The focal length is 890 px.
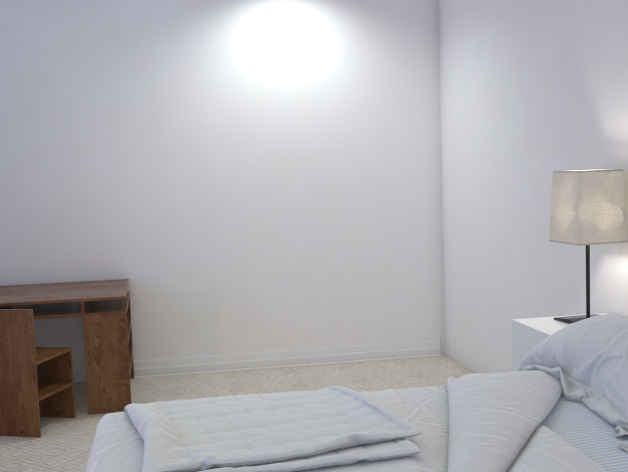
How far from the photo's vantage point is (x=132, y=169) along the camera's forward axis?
5.25 m

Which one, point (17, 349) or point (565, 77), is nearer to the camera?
point (565, 77)

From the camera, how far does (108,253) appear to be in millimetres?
5257

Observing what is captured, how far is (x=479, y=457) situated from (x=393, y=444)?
232 mm

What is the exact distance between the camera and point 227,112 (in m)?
5.32

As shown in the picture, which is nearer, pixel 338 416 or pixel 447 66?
pixel 338 416

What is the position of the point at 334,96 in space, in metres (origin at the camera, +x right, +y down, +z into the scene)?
(0.12, -0.85, 5.43)

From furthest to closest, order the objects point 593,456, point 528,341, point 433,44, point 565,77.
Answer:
1. point 433,44
2. point 565,77
3. point 528,341
4. point 593,456

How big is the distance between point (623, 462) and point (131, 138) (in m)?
3.75

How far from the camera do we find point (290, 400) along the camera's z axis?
8.75 ft

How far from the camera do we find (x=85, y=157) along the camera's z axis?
205 inches

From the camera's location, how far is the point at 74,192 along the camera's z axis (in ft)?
17.0

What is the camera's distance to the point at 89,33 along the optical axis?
515cm

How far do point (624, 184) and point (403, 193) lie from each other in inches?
86.9

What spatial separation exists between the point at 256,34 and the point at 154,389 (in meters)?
2.17

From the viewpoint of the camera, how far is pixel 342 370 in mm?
5332

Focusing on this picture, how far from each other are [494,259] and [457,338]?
826mm

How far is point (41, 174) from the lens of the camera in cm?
515

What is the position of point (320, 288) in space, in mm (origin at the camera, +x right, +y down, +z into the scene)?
(37, 324, 5506)

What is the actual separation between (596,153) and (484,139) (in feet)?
4.05

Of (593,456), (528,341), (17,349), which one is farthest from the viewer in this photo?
(17,349)

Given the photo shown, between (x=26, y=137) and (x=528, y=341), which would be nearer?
(x=528, y=341)

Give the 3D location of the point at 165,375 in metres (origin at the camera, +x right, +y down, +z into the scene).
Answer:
(-0.90, 0.84, 5.35)
